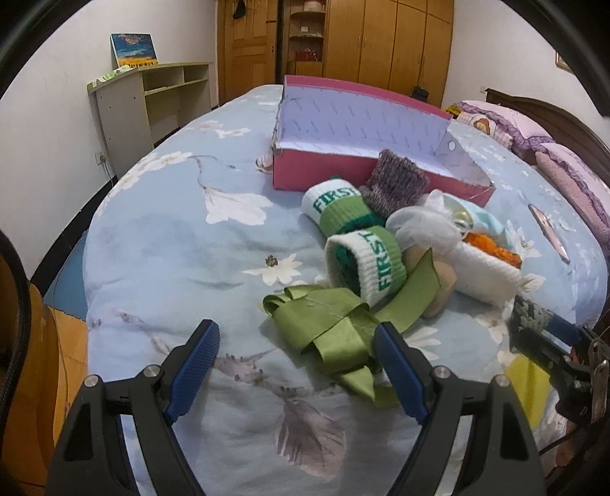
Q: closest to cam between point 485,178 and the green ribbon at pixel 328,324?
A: the green ribbon at pixel 328,324
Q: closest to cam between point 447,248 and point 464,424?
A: point 464,424
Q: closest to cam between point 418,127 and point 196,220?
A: point 196,220
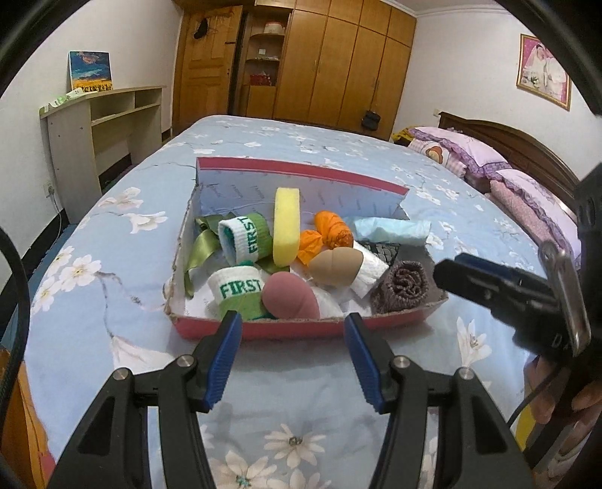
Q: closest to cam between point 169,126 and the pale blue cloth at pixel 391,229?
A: the pale blue cloth at pixel 391,229
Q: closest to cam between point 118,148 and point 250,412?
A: point 250,412
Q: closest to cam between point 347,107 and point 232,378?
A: point 232,378
